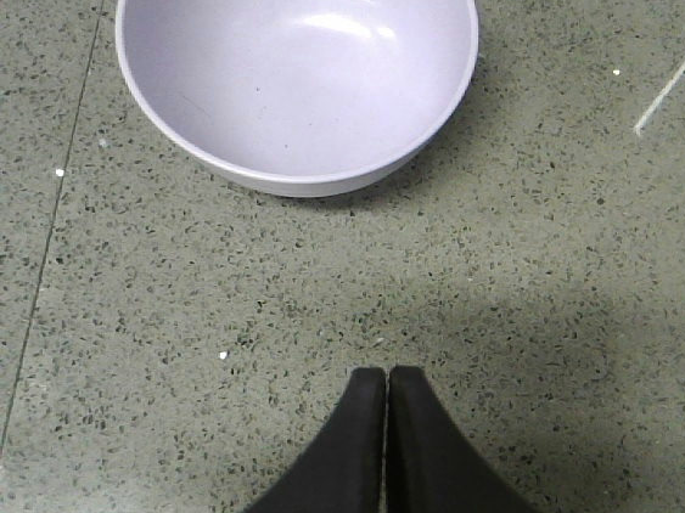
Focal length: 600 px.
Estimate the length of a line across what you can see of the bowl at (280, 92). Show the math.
Physical span ≈ 11.7 cm
Edge pixels: (132, 92), (464, 92)
Span in pixels = 464 − 132 = 332 px
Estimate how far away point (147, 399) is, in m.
0.235
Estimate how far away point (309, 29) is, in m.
0.277
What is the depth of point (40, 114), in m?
0.270
